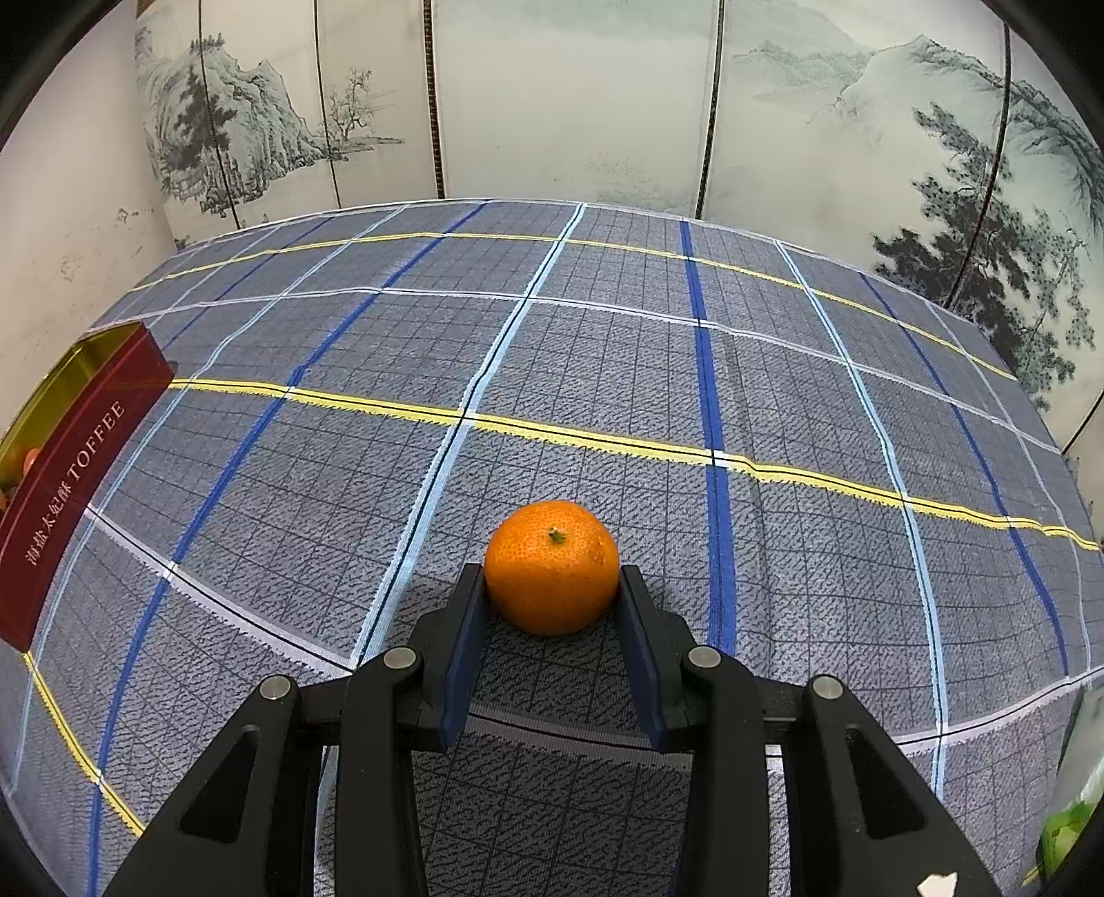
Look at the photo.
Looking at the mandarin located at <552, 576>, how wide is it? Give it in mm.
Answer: approx. 36mm
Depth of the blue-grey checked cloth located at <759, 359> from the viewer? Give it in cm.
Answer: approx. 20.6cm
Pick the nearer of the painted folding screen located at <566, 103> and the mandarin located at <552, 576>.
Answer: the mandarin
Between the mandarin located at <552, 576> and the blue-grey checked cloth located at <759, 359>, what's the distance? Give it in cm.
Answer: approx. 17.7cm
